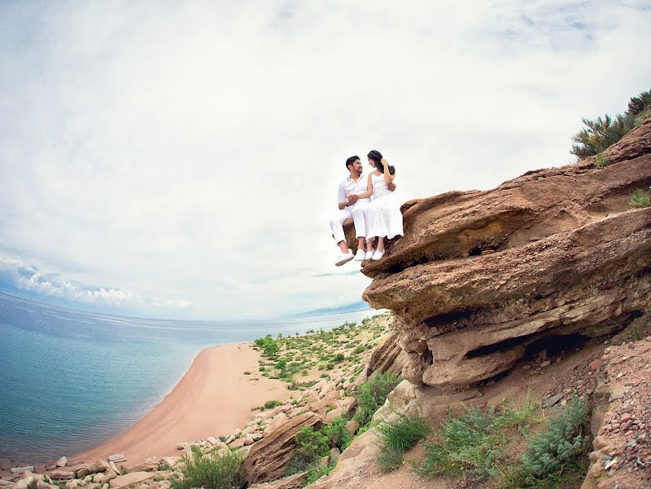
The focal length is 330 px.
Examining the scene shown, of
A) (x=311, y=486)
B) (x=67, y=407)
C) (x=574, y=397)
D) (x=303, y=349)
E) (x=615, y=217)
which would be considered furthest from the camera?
(x=303, y=349)

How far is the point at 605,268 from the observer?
5.43 m

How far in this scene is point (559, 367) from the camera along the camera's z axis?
578cm

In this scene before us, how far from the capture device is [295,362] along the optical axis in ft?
100

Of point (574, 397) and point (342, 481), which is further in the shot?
point (342, 481)

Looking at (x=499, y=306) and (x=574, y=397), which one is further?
(x=499, y=306)

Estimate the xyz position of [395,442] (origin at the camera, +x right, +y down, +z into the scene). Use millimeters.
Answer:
(1440, 4000, 6532)

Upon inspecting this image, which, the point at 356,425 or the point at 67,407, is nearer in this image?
the point at 356,425

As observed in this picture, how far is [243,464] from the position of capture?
11062mm

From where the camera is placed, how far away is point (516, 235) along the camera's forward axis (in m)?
6.36

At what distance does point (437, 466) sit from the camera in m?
5.31

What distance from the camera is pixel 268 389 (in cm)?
2430

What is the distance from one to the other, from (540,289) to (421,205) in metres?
2.83

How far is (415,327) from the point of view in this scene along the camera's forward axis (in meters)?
7.87

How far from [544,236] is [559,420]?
11.1 ft

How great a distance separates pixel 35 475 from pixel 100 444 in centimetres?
523

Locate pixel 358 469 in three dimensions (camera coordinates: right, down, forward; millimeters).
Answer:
(722, 4775, 6908)

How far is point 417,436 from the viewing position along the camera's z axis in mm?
6590

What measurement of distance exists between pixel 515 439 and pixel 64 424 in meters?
25.1

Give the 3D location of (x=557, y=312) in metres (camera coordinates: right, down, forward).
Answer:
(4.20, 1.22, 5.68)

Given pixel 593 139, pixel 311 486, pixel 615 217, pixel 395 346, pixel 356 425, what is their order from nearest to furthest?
1. pixel 615 217
2. pixel 311 486
3. pixel 593 139
4. pixel 356 425
5. pixel 395 346

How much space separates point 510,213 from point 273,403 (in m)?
19.2

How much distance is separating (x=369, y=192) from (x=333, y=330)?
42.0m
